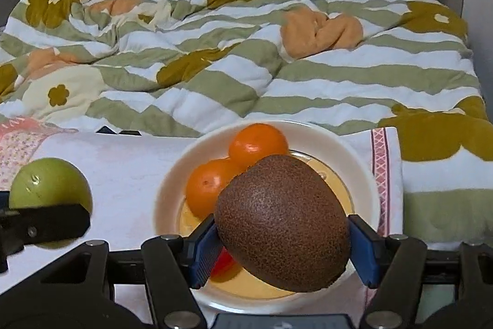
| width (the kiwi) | 1.8 inches. |
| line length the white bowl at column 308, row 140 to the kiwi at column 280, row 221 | 9.0 inches. |
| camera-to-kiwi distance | 4.6 inches. |
